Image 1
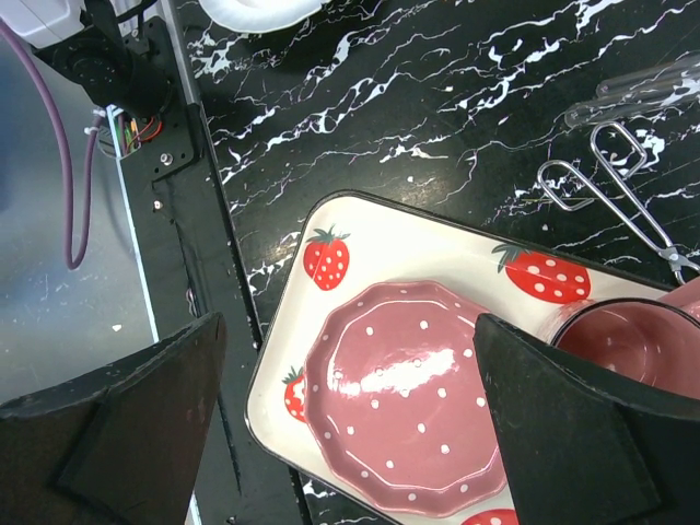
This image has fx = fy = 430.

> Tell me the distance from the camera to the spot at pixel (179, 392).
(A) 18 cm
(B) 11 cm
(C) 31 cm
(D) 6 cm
(B) 11 cm
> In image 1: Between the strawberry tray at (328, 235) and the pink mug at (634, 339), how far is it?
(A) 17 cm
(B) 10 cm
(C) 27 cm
(C) 27 cm
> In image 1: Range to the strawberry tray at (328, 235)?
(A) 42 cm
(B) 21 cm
(A) 42 cm
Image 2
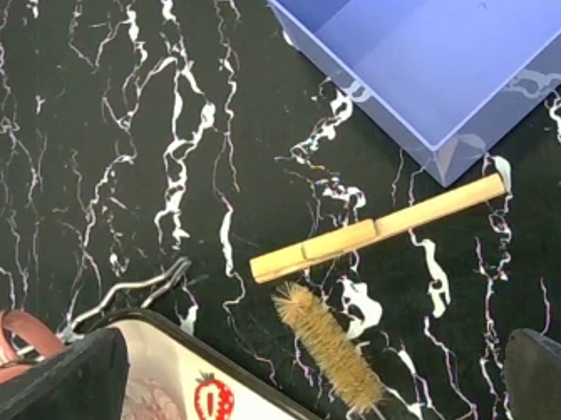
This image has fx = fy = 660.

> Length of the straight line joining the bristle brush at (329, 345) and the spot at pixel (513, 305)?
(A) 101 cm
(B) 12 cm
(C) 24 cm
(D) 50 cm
(B) 12 cm
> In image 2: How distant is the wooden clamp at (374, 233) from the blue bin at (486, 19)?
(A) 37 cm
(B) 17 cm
(B) 17 cm
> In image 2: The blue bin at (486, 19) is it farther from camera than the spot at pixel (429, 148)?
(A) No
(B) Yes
(B) Yes
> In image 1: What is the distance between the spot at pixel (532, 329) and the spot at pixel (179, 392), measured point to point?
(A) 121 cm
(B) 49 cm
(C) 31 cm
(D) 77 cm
(C) 31 cm
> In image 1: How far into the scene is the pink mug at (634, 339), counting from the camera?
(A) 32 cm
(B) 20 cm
(A) 32 cm
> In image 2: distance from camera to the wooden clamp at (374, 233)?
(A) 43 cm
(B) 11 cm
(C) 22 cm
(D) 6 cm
(A) 43 cm
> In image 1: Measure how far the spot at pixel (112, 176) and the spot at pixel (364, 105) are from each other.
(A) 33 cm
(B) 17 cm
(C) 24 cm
(A) 33 cm
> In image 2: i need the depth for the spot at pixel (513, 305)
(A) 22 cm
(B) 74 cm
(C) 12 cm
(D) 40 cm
(D) 40 cm
